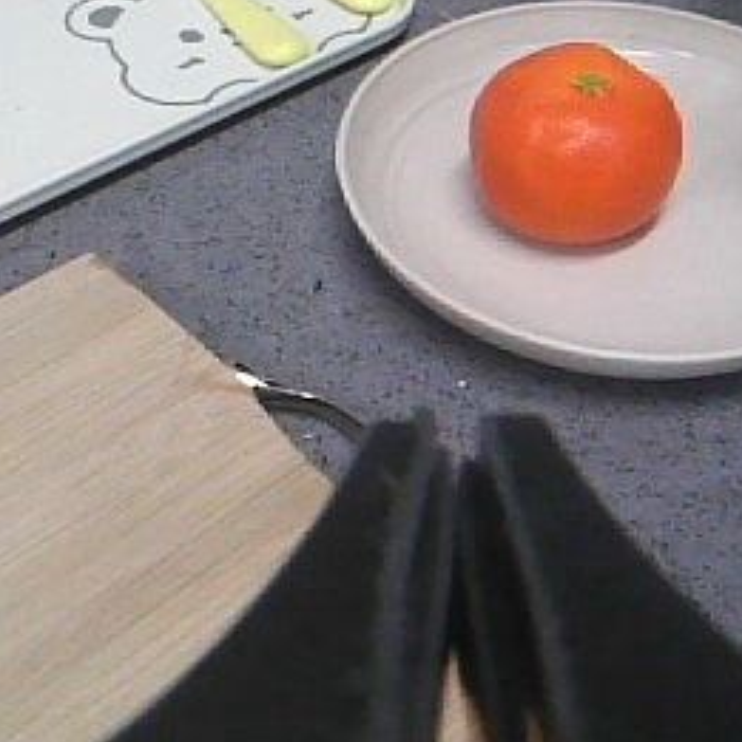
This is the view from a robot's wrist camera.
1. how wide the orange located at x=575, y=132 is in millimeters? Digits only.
70
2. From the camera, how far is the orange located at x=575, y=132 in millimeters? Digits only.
447
